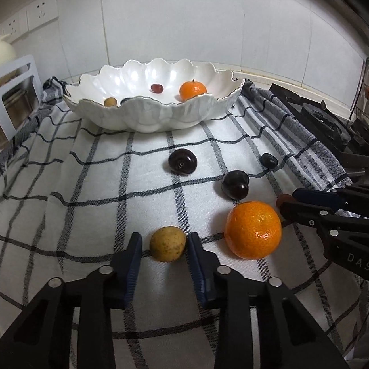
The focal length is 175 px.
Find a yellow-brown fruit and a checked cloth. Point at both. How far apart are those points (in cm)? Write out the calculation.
Yellow-brown fruit: pixel (168, 243), depth ≈ 10.9 cm
Checked cloth: pixel (81, 199), depth ≈ 15.9 cm
Difference across the image ≈ 8.8 cm
Depth difference = 15.9 - 10.9 = 5.0 cm
Distance = √(difference across the image² + depth difference²) = √(8.8² + 5.0²) = 10.1 cm
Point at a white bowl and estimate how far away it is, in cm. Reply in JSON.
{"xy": [155, 116], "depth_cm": 16.6}
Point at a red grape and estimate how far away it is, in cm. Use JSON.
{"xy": [157, 88], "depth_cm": 29.7}
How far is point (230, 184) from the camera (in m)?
0.145
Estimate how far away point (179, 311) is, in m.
0.099
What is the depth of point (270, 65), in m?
0.327
